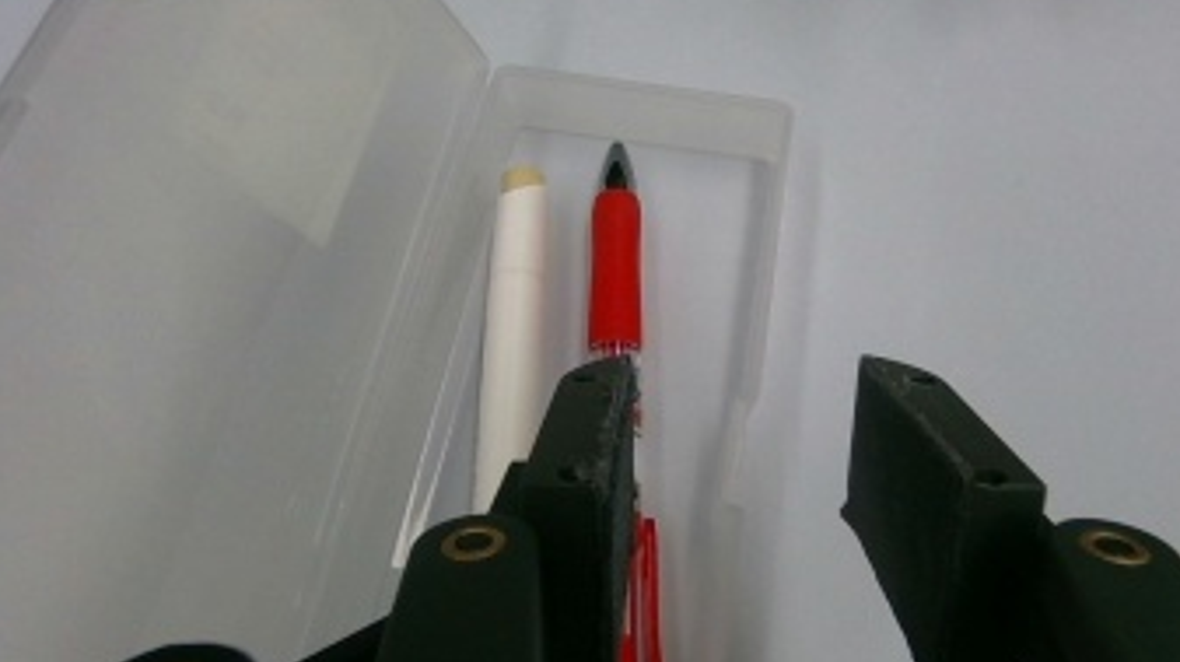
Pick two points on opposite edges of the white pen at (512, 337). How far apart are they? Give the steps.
Real size ≈ 1.3 cm
Edges: (484, 336), (543, 340)
Size in the image = √((543 − 484)² + (340 − 336)²) = 59 px
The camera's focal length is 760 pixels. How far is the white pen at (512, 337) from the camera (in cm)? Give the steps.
Depth = focal length × real size / size in the image = 760 × 1.3 / 59 = 16.7 cm
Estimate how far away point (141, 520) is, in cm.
11.2
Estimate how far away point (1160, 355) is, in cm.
17.5
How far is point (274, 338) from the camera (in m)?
0.13
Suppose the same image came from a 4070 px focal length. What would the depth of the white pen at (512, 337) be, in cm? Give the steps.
Depth = focal length × real size / size in the image = 4070 × 1.3 / 59 = 89.7 cm
